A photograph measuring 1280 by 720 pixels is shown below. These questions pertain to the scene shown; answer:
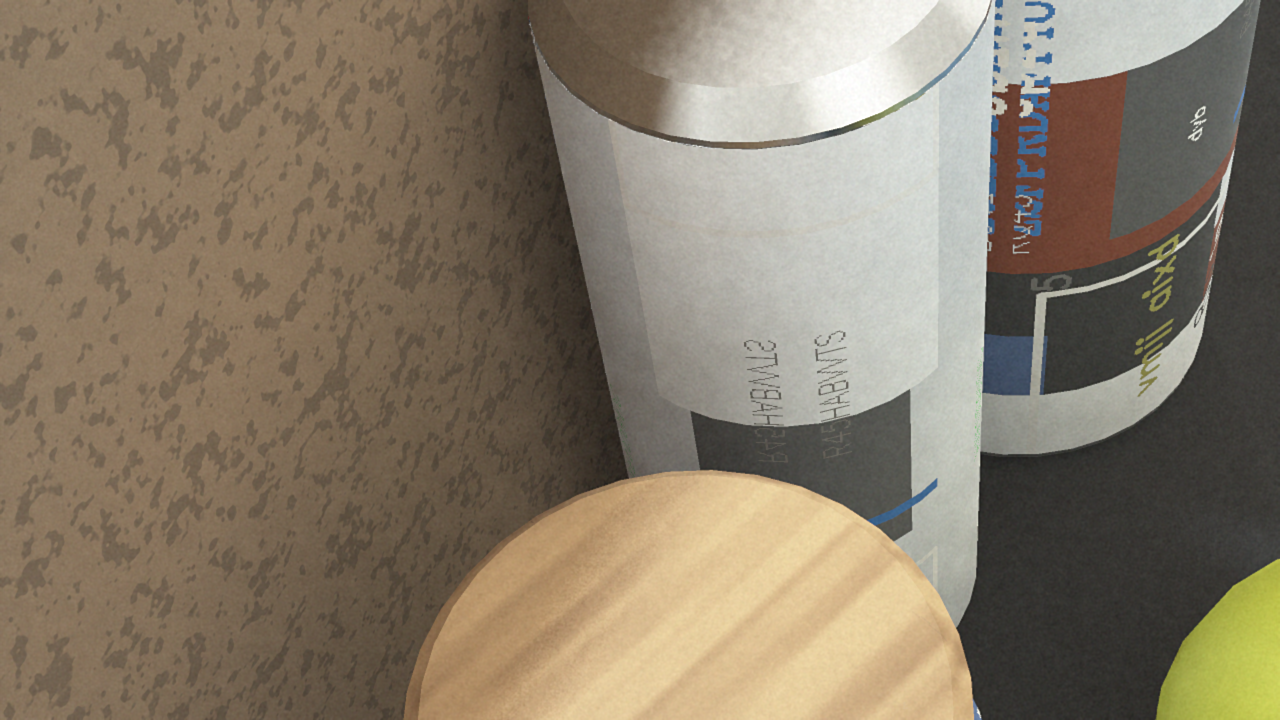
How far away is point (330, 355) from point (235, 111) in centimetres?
3.9

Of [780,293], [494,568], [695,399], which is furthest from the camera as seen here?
[695,399]

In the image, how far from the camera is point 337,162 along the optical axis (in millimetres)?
212

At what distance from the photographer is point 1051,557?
32.0 centimetres

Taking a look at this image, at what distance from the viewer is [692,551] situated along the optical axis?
0.20 meters

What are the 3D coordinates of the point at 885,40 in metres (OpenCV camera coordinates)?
(0.026, -0.034, 0.207)

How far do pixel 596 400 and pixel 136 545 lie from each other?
4.34 inches

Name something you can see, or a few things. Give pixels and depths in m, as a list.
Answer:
- can (789, 243): 0.218 m

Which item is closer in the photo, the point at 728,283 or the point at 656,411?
the point at 728,283

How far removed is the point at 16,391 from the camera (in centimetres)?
17.5

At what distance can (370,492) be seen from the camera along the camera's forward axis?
24.2cm

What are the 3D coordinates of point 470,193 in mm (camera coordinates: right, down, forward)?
(-21, -21, 242)

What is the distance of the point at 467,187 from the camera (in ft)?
0.79

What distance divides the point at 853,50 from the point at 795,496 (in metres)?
0.05

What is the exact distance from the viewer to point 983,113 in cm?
22.4

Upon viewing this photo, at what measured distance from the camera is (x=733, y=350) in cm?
23.5

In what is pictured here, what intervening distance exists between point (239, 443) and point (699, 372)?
0.194ft

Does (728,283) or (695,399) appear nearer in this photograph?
(728,283)
